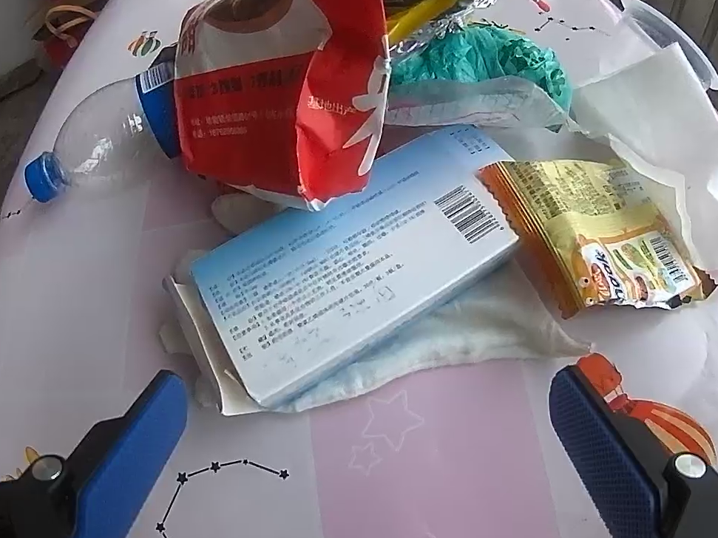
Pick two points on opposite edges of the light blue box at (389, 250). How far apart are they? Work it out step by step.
Real span ~ 12.7 cm
Endpoints: (221, 342), (490, 195)
Apparent span = sqrt((490 - 221)**2 + (342 - 195)**2) = 307 px
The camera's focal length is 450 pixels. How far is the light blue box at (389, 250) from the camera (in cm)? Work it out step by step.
Depth = focal length * real span / apparent span = 450 * 12.7 / 307 = 18.6 cm
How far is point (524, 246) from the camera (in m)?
0.18
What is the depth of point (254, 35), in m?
0.15
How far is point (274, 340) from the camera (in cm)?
16.6
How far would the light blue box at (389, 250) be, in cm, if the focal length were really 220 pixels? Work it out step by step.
Depth = focal length * real span / apparent span = 220 * 12.7 / 307 = 9.1 cm
